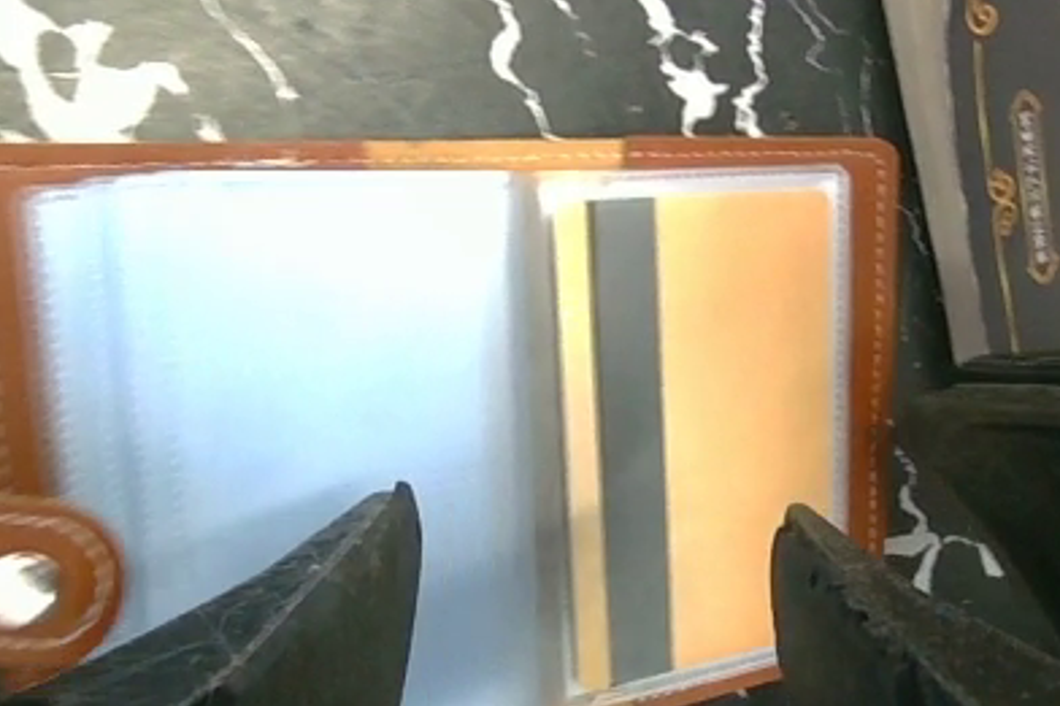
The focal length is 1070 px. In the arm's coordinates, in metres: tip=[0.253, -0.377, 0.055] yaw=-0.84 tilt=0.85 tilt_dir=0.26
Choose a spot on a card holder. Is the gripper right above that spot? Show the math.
Card holder: at (612, 353)
Where the gripper would land: (519, 492)
Gap right in the image ≈ 0.017 m
Gap up in the image ≈ 0.021 m
Image right, in the arm's axes = (cos(yaw), sin(yaw)) = (cos(-0.84), sin(-0.84)) = (0.667, -0.745)
Image up, in the arm's axes = (-sin(yaw), cos(yaw)) = (0.745, 0.667)
Move = gap right * image right + gap up * image up = 0.017 * (0.667, -0.745) + 0.021 * (0.745, 0.667) = (0.027, 0.001) m
New position = tip + move = (0.253, -0.377) + (0.027, 0.001) = (0.280, -0.376) m
Length of the move = sqrt(0.027^2 + 0.001^2) = 0.027 m
Lined up (within 0.02 m)? 0.027 >= 0.02, so no
